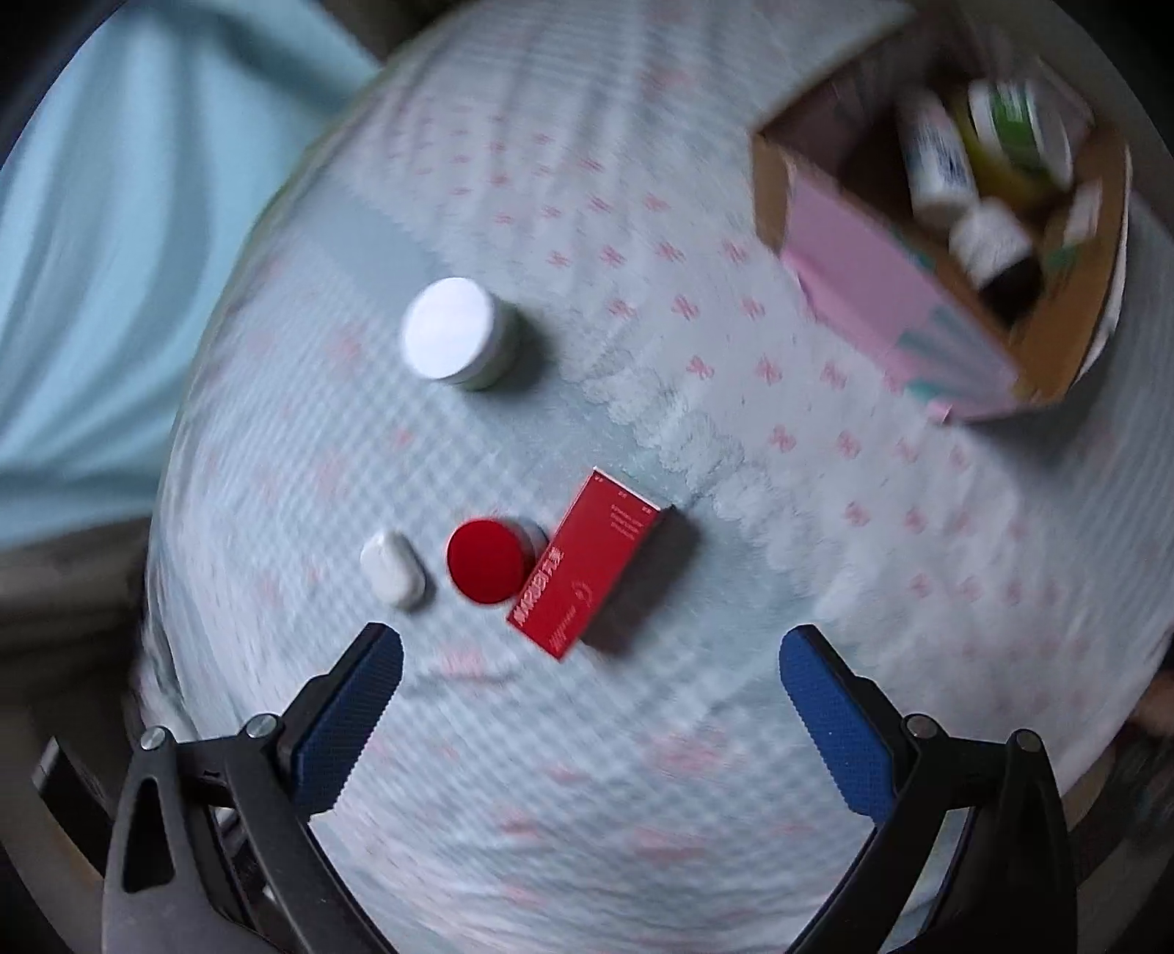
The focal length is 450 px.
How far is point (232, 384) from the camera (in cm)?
39.6
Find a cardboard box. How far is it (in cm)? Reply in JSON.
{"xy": [833, 210], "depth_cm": 13.5}
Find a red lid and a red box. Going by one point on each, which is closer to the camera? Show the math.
Red lid: at (491, 564), depth ≈ 25.4 cm
Red box: at (609, 518), depth ≈ 22.7 cm
Comparison: 22.7 < 25.4
Answer: red box
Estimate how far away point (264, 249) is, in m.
0.367
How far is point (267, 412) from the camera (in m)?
0.371
